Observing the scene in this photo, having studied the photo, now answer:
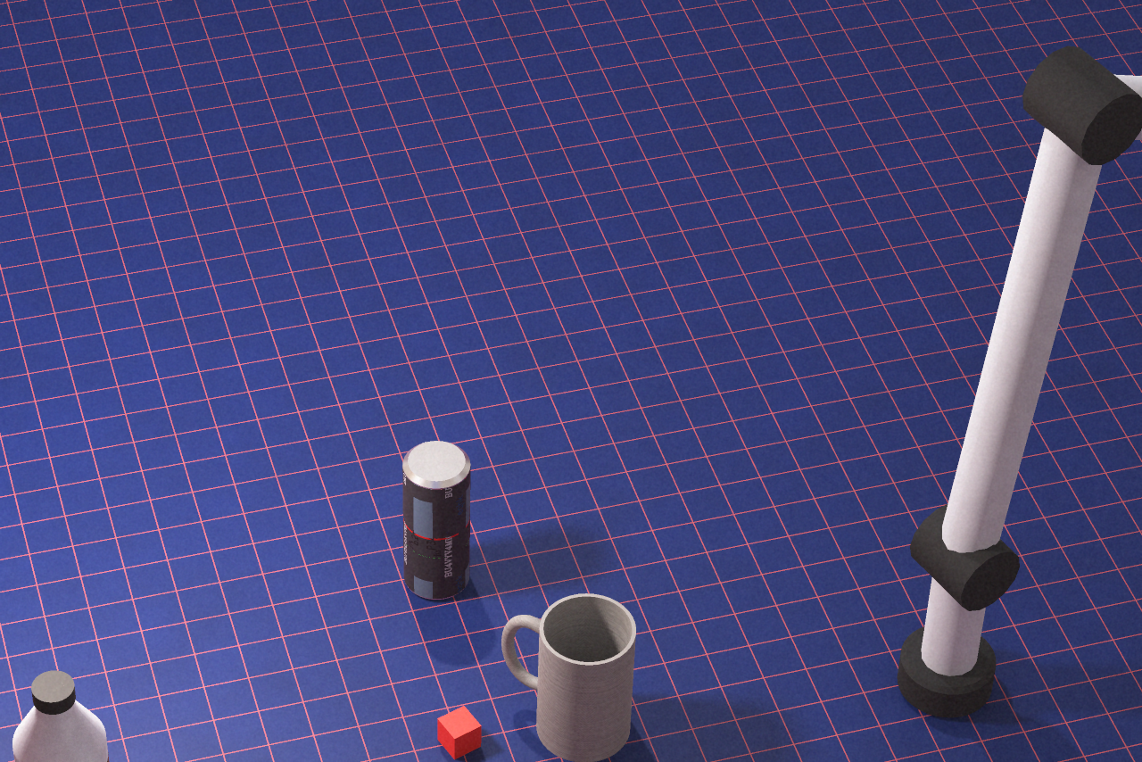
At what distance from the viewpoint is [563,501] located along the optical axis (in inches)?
105.79

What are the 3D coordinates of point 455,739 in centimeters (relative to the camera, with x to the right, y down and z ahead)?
(-8.8, 27.3, 246.5)

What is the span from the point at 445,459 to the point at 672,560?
0.229 m

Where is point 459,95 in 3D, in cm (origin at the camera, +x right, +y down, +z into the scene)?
(-10.6, -27.1, 308.1)

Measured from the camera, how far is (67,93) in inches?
120.75

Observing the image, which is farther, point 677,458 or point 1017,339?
point 677,458

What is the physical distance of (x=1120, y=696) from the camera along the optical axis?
2547 millimetres

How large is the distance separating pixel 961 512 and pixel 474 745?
1.362 feet

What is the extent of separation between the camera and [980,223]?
296.4 cm

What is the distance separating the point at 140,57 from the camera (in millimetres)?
3110

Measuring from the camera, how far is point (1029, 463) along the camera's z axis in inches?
107.71

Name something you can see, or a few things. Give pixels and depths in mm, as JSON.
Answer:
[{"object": "block", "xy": [459, 733], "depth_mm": 2468}]

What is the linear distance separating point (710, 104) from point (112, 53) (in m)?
0.577

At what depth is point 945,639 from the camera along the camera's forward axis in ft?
8.152

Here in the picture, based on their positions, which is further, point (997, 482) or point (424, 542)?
point (424, 542)

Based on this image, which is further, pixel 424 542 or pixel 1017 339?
pixel 424 542

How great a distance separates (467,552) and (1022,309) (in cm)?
54.0

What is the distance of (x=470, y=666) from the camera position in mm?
2551
